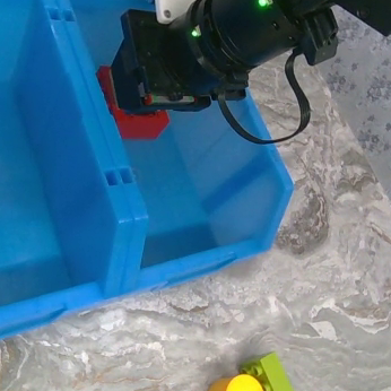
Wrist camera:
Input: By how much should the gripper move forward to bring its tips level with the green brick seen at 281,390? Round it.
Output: 20 cm.
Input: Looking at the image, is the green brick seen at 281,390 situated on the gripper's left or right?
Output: Right.
